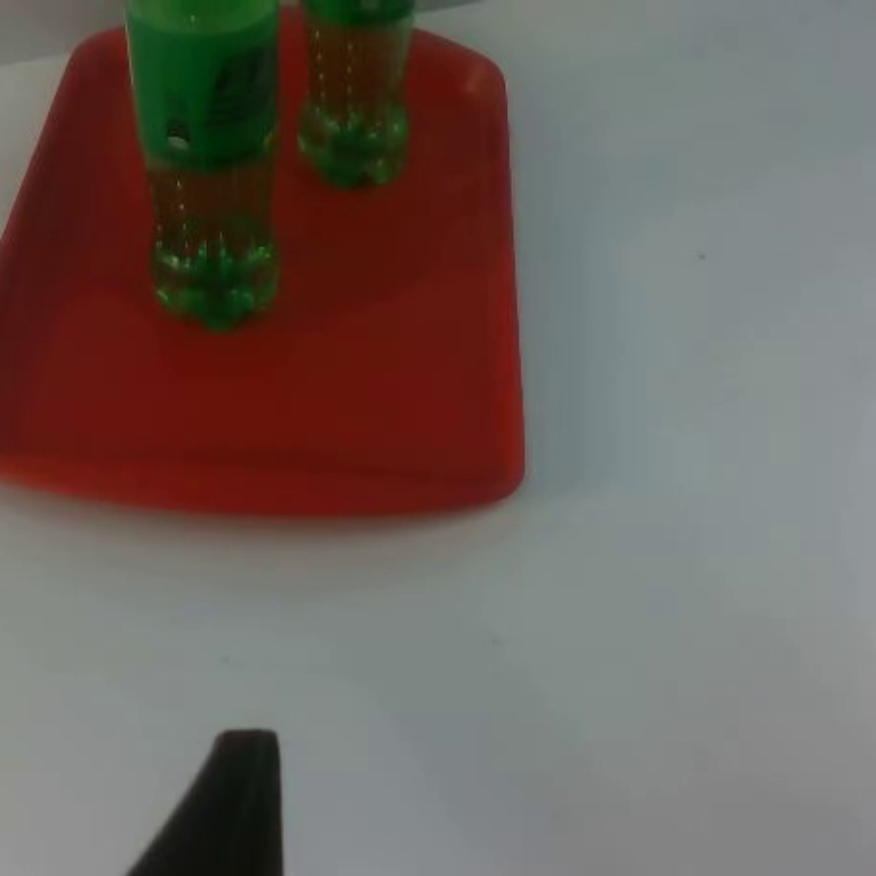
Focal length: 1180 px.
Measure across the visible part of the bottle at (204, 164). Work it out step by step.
Physical size ≈ 5.4 cm
Edge pixels: (145, 164), (273, 164)
Size in the image = 273 - 145 = 128 px
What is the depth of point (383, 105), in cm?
62.0
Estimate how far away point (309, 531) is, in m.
0.49
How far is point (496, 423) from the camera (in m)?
0.53
